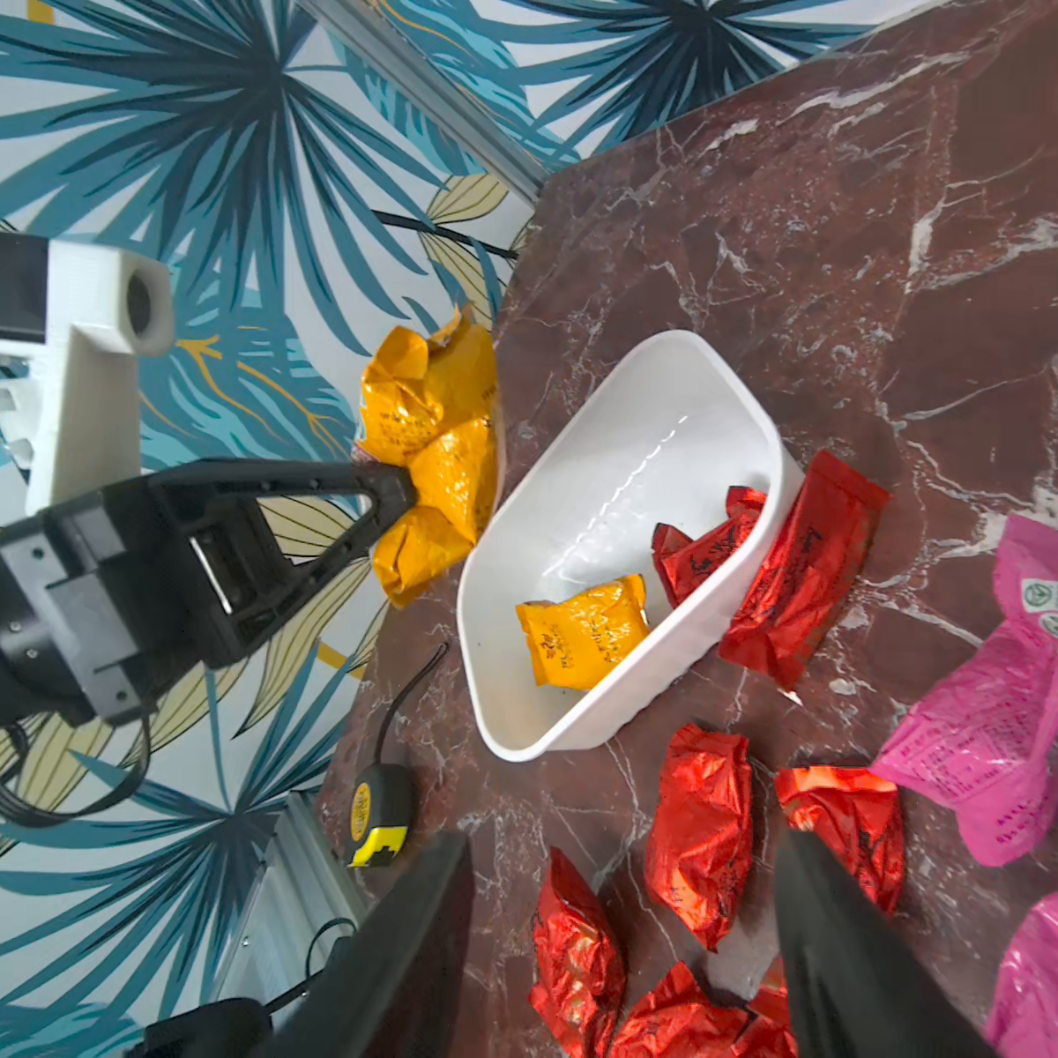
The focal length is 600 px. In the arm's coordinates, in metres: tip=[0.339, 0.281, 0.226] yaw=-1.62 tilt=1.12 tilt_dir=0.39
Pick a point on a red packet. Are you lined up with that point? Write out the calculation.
Red packet: at (818, 553)
Where the gripper would land if lowered vertically: (977, 865)
Gap right in the image ≈ -0.032 m
Gap up in the image ≈ 0.126 m
Image right, in the arm's axes = (cos(yaw), sin(yaw)) = (cos(-1.62), sin(-1.62)) = (-0.049, -0.999)
Image up, in the arm's axes = (-sin(yaw), cos(yaw)) = (0.999, -0.049)
Move = gap right × image right + gap up × image up = -0.032 × (-0.049, -0.999) + 0.126 × (0.999, -0.049) = (0.127, 0.026) m
New position = tip + move = (0.339, 0.281) + (0.127, 0.026) = (0.466, 0.307) m
Distance to move = √(0.127² + 0.026²) = 0.130 m
Lined up (within 0.02 m)? 0.130 ≥ 0.02, so no
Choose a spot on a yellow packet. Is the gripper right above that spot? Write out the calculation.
Yellow packet: at (583, 633)
Where the gripper would land if lowered vertically: (977, 865)
Gap right in the image ≈ -0.180 m
Gap up in the image ≈ 0.115 m
Image right, in the arm's axes = (cos(yaw), sin(yaw)) = (cos(-1.62), sin(-1.62)) = (-0.049, -0.999)
Image up, in the arm's axes = (-sin(yaw), cos(yaw)) = (0.999, -0.049)
Move = gap right × image right + gap up × image up = -0.180 × (-0.049, -0.999) + 0.115 × (0.999, -0.049) = (0.124, 0.174) m
New position = tip + move = (0.339, 0.281) + (0.124, 0.174) = (0.463, 0.455) m
Distance to move = √(0.124² + 0.174²) = 0.214 m
Lined up (within 0.02 m)? 0.214 ≥ 0.02, so no
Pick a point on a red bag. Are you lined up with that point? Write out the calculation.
Red bag: at (577, 994)
Where the gripper would land if lowered vertically: (977, 865)
Gap right in the image ≈ -0.203 m
Gap up in the image ≈ -0.058 m
Image right, in the arm's axes = (cos(yaw), sin(yaw)) = (cos(-1.62), sin(-1.62)) = (-0.049, -0.999)
Image up, in the arm's axes = (-sin(yaw), cos(yaw)) = (0.999, -0.049)
Move = gap right × image right + gap up × image up = -0.203 × (-0.049, -0.999) + (-0.058) × (0.999, -0.049) = (-0.048, 0.206) m
New position = tip + move = (0.339, 0.281) + (-0.048, 0.206) = (0.291, 0.487) m
Distance to move = √((-0.048)² + 0.206²) = 0.212 m
Lined up (within 0.02 m)? 0.212 ≥ 0.02, so no
